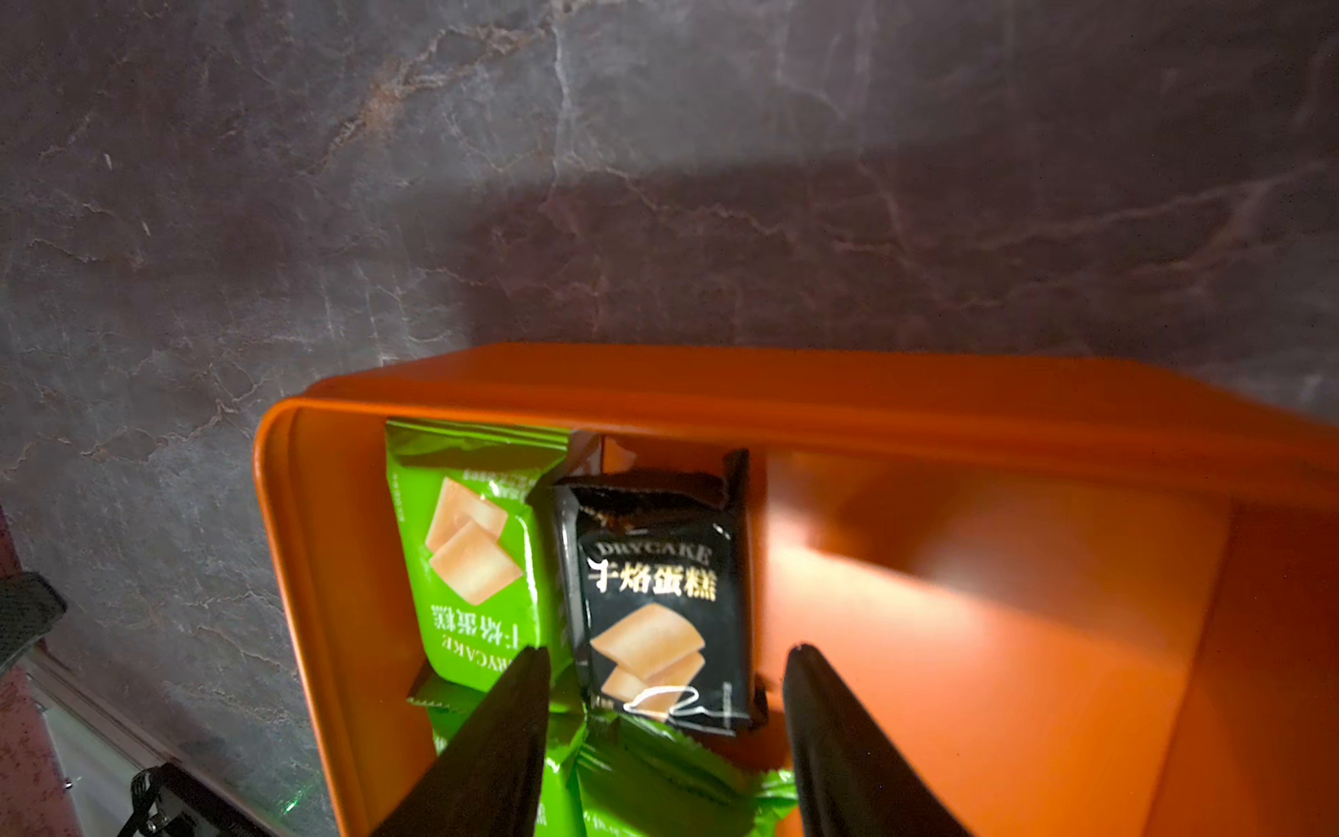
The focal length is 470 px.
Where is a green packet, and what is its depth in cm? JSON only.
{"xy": [462, 472], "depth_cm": 11.7}
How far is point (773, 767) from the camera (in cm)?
13.5
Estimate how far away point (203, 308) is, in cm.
19.8
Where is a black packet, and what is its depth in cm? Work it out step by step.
Pixel: (653, 527)
Edge pixels: (651, 468), (668, 722)
Apparent size = sqrt((668 - 651)^2 + (722 - 468)^2) = 255 px
True size ≈ 6.7 cm
Depth = focal length * true size / apparent size = 470 * 6.7 / 255 = 12.3 cm
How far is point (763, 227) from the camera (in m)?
0.11
